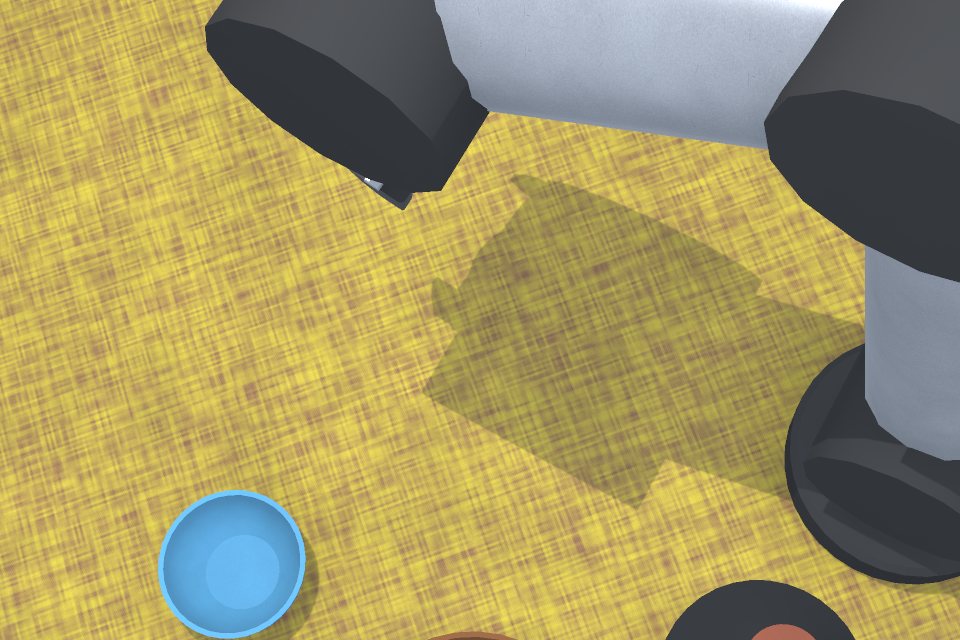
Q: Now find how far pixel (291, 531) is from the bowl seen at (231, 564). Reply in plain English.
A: Between the bowl seen at (231, 564) and pixel (291, 531), the distance is 4.7 cm.
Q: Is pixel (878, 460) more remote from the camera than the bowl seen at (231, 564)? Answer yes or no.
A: No
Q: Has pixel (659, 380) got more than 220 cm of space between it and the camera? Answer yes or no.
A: No
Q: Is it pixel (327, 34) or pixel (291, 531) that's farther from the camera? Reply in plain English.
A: Depth comparison of pixel (327, 34) and pixel (291, 531): the farther is pixel (291, 531).
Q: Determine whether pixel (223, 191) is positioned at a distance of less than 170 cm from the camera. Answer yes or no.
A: Yes
